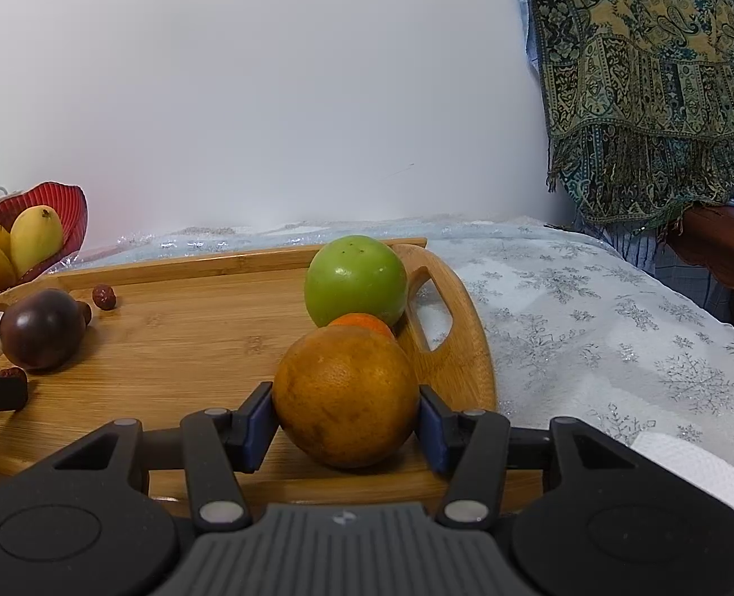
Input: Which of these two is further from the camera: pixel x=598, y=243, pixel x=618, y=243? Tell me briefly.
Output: Pixel x=618, y=243.
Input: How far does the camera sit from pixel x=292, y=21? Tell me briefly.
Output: Approximately 52.9 centimetres.
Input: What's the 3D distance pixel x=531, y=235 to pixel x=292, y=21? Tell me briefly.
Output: 46.4 centimetres or so.
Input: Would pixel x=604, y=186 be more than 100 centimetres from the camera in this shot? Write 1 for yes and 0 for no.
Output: 0
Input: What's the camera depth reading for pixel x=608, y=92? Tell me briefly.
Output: About 45.9 centimetres from the camera.
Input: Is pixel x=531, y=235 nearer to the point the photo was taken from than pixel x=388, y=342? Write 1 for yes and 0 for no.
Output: 0
